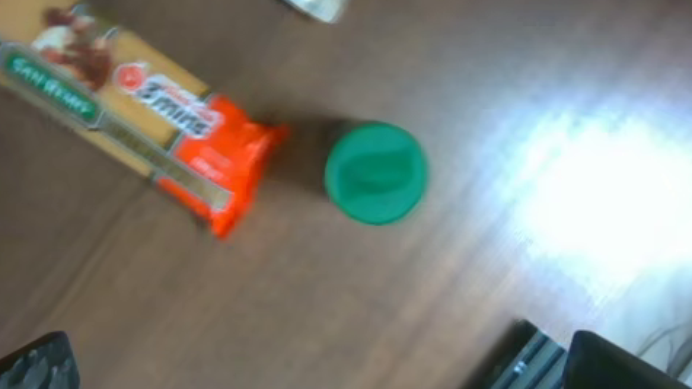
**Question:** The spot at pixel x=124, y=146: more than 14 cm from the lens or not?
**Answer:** yes

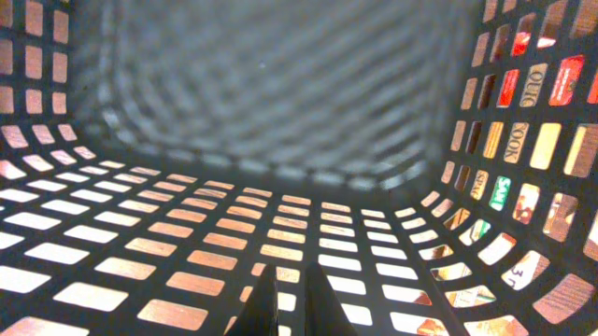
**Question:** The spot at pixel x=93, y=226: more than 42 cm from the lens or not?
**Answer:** no

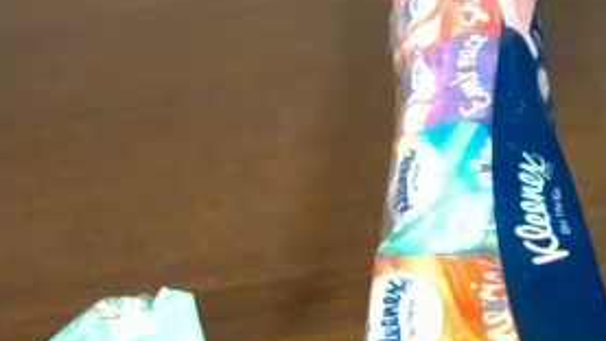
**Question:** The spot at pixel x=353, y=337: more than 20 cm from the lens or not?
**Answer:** yes

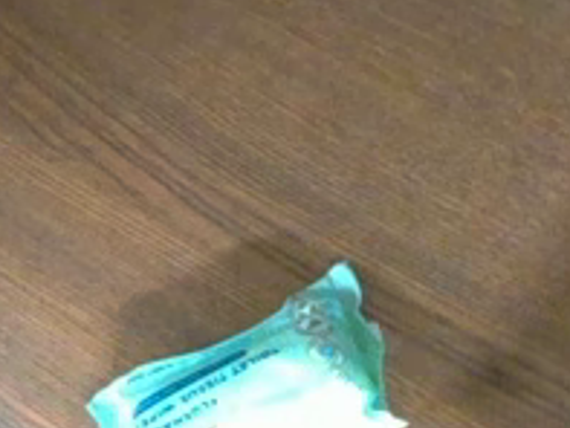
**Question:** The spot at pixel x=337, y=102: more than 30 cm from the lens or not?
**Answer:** yes

